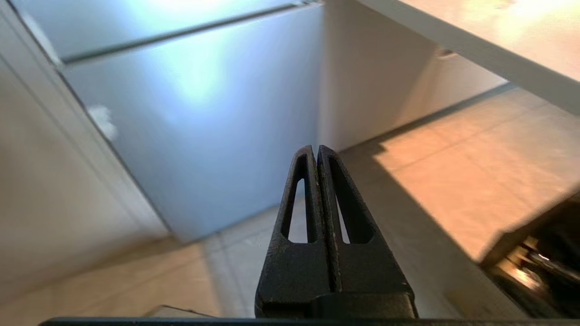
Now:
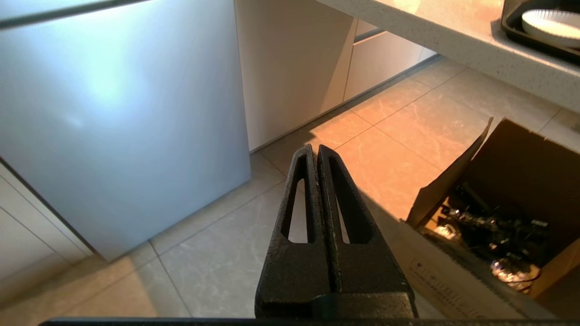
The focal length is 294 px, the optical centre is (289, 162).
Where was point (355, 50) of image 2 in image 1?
[443, 63]
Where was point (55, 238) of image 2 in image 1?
[143, 218]
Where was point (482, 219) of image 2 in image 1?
[577, 274]
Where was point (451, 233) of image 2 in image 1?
[535, 283]
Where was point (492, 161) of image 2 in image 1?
out of view
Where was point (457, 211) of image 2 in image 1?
[547, 258]
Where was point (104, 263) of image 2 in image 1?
[179, 245]
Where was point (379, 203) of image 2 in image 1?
[449, 232]
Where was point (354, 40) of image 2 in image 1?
[442, 53]
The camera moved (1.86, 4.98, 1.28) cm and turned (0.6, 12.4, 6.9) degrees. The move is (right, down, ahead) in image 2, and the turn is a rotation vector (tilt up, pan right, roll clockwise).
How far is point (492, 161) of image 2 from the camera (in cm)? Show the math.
In image 1: out of view, so can't triangulate
Depth ≈ 107.0 cm
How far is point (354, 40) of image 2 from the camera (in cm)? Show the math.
In image 1: (442, 53)
Lens distortion: small
Without the rotation = (442, 53) rotated by (-0.6, -12.4, -6.9) degrees = (356, 52)
Disparity in y = 52 - 40 = 12 px
Pixels from centre = 52 - 162 = -110 px
Depth = (focal length * move down - pixels from centre * move ahead) / disparity = (294 * 4.98 - (-110) * 1.28) / 12 = (1464.12 - (-140.8)) / 12 = 1604.92 / 12 = 133.7 cm
